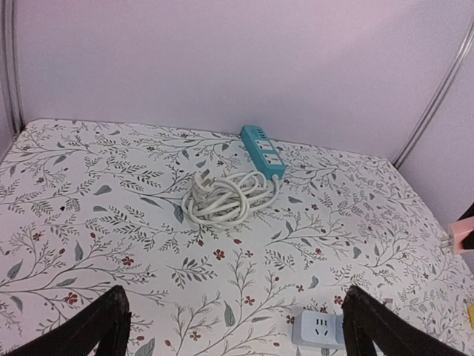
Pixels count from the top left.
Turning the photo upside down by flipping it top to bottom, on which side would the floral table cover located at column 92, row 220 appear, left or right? Left
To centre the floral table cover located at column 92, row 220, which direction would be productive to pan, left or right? Left
